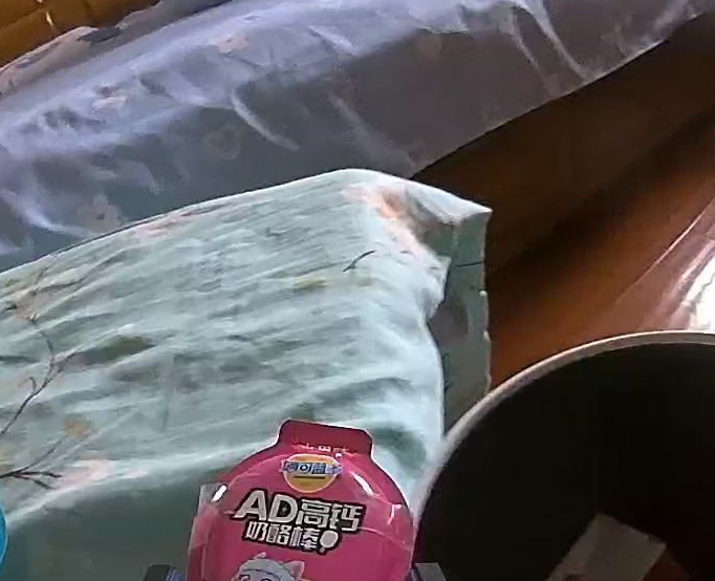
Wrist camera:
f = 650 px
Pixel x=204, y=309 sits 0.300 metres from the camera.
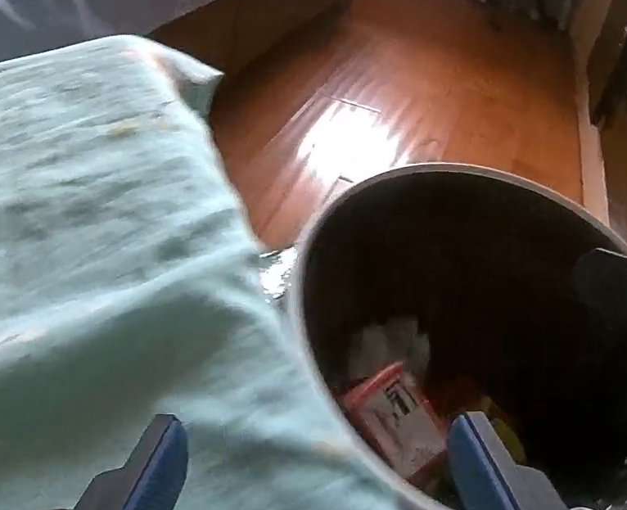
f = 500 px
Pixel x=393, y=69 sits 1.342 metres from the camera.
